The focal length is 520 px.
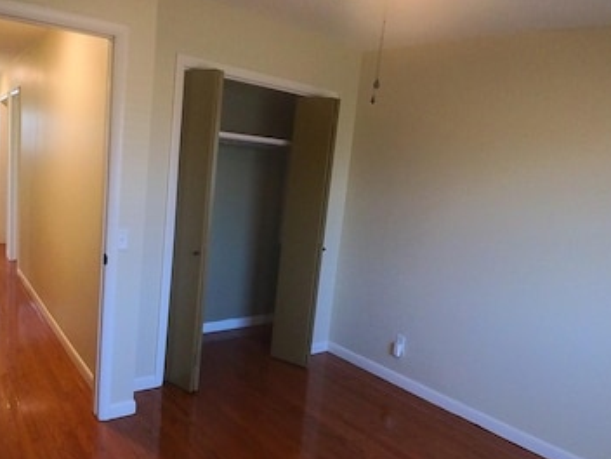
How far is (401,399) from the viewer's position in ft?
11.8

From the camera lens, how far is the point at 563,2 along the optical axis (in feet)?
8.49

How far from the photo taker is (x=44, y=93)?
439 cm

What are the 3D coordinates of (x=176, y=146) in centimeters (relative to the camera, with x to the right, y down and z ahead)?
(-80, -50, 314)

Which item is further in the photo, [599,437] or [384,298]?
[384,298]

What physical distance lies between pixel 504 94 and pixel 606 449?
2081 mm

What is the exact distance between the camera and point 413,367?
370 centimetres

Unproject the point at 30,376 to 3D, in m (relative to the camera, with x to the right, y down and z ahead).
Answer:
(-1.81, 0.96, 3.24)

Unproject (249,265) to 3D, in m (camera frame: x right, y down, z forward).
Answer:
(-0.53, 0.33, 4.71)

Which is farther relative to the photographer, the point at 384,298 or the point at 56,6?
the point at 384,298

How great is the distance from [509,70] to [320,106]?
1.23 meters

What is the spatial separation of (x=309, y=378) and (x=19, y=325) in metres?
2.46

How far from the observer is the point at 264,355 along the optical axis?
4.12m

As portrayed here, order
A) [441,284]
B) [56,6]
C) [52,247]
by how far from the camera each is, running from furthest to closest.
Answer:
[52,247] > [441,284] > [56,6]

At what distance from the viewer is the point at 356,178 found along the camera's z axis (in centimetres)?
411

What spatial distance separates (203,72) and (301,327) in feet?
6.48

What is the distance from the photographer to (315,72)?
149 inches

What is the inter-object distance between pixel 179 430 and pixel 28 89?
3.92m

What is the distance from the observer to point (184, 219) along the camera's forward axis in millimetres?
3262

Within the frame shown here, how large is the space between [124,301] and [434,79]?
8.12 ft

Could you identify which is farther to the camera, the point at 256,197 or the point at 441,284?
the point at 256,197

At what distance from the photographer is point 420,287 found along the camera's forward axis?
3.65 metres

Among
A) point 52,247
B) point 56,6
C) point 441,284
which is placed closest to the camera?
point 56,6
